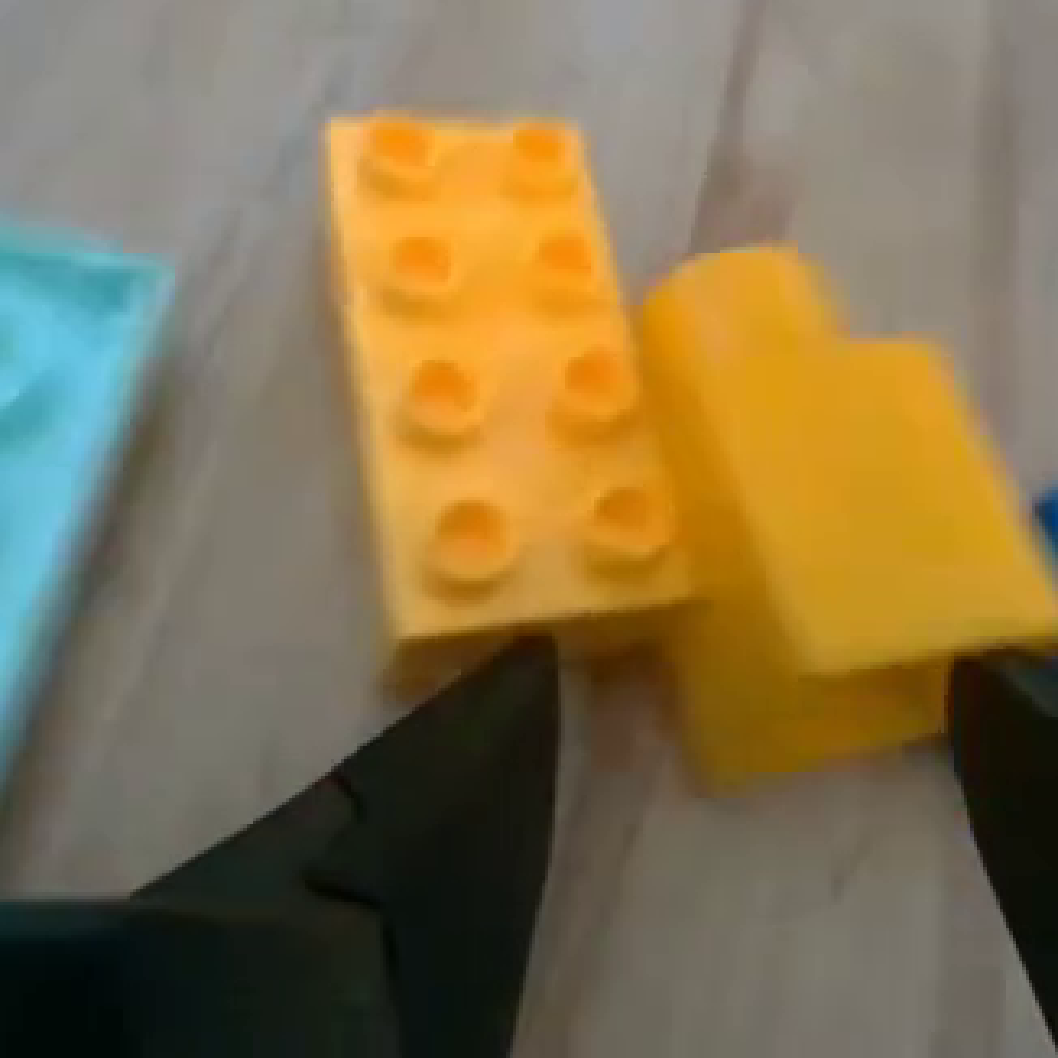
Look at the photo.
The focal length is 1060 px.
Looking at the picture, what's the actual width of the yellow brick at x=524, y=511? -> About 1.2 inches across.
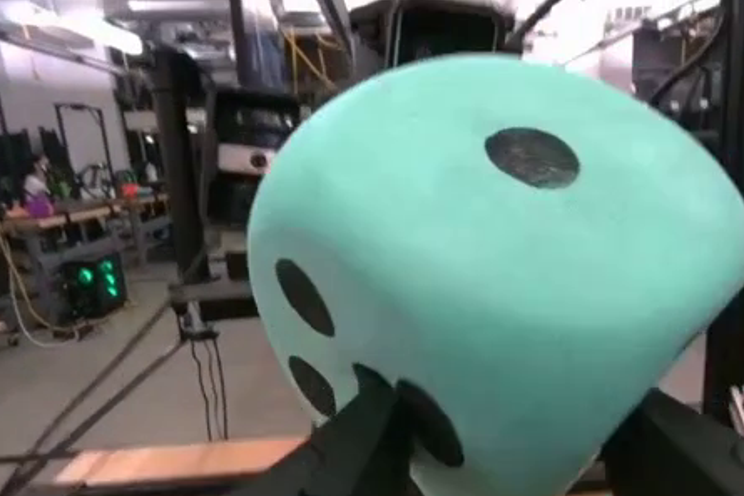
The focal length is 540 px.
Looking at the picture, what's the actual width of the teal die? -> About 2.8 inches across.
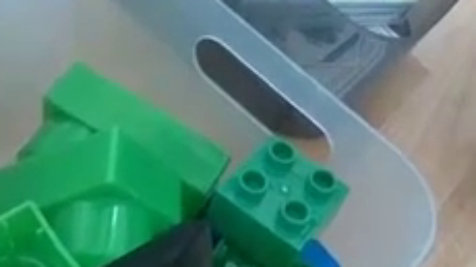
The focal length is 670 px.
Looking at the picture, what's the actual width of the green brick at x=282, y=195? -> About 1.2 inches across.
